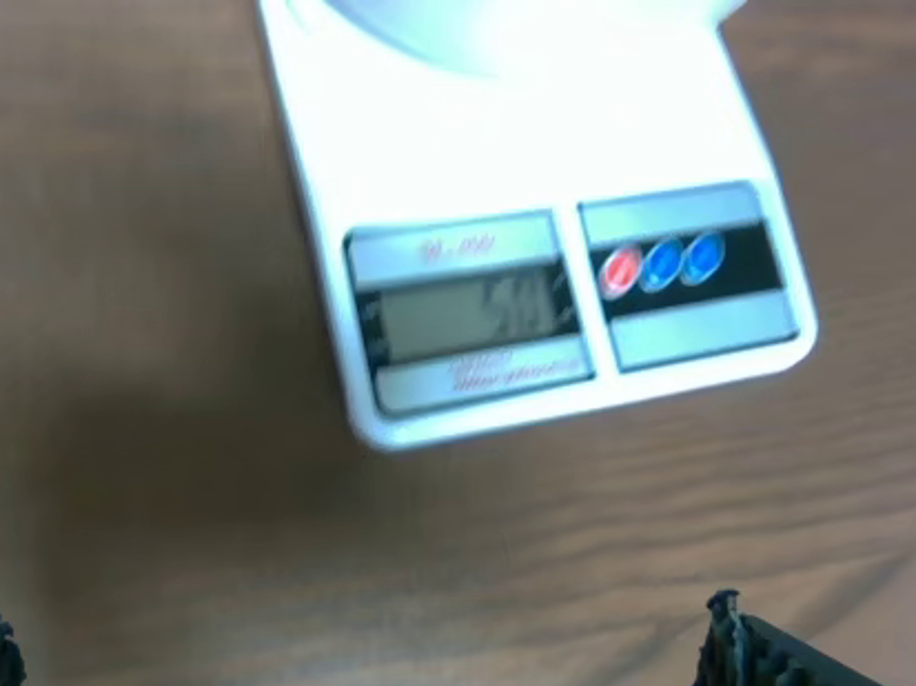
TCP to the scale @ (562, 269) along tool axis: 141 millimeters
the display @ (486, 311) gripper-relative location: right 37 millimeters, up 3 millimeters and forward 130 millimeters
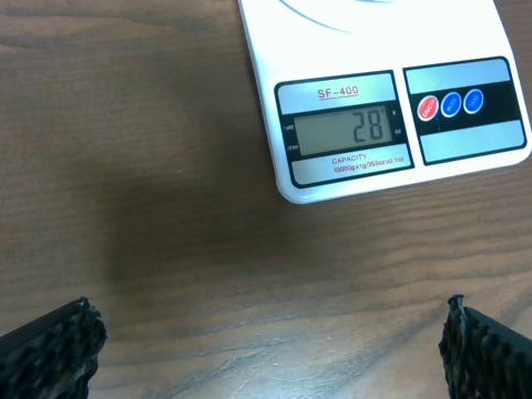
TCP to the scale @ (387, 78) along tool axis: 134 millimeters
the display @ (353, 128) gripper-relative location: right 41 millimeters, up 23 millimeters and forward 116 millimeters
